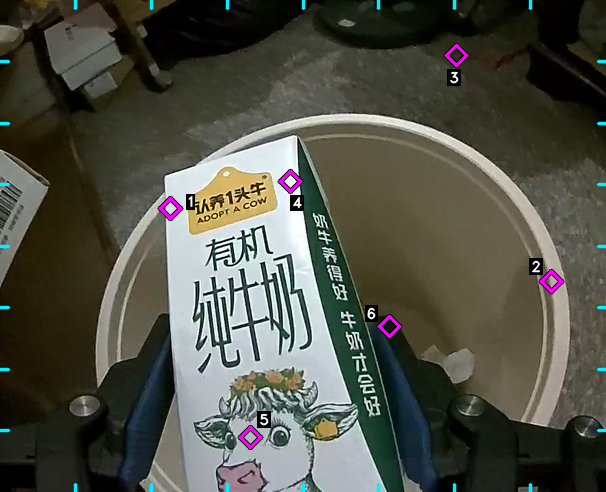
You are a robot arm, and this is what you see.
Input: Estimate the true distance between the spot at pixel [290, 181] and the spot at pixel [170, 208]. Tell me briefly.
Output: Approximately 3.7 cm.
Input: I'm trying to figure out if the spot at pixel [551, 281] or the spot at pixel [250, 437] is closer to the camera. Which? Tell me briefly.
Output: The spot at pixel [250, 437] is closer.
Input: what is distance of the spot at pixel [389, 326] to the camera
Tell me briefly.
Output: About 10.6 cm.
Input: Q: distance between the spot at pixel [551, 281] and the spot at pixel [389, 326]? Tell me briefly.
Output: Close to 13.4 cm.
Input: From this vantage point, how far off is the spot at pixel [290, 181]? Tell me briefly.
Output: Approximately 11.7 cm.
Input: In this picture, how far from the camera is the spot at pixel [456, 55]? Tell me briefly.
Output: Approximately 83.5 cm.
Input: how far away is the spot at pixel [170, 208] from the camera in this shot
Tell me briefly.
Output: The camera is 12.1 cm from the spot at pixel [170, 208].
